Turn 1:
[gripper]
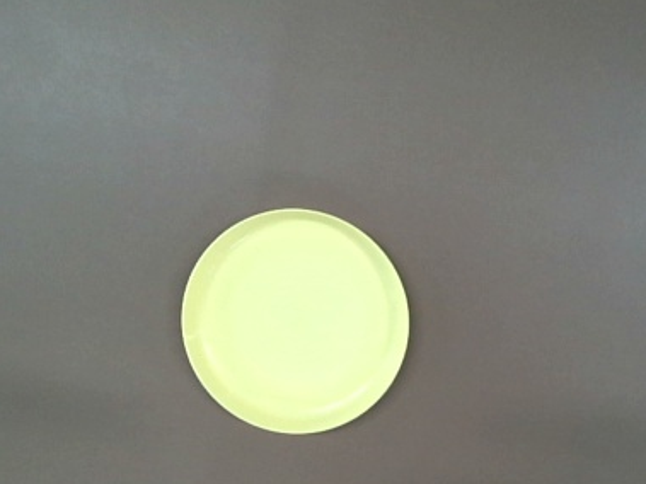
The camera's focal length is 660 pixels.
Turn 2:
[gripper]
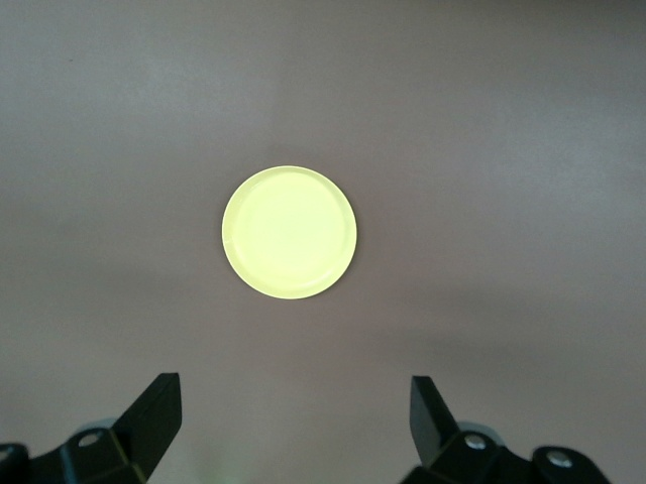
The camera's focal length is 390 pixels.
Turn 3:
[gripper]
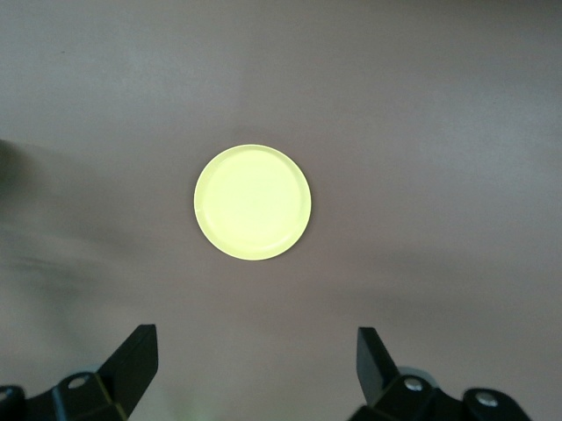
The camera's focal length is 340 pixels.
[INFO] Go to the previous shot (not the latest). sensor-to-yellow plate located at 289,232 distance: 55.0 centimetres
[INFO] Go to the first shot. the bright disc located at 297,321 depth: 55.0 centimetres
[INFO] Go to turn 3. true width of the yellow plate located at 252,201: 18.8 centimetres
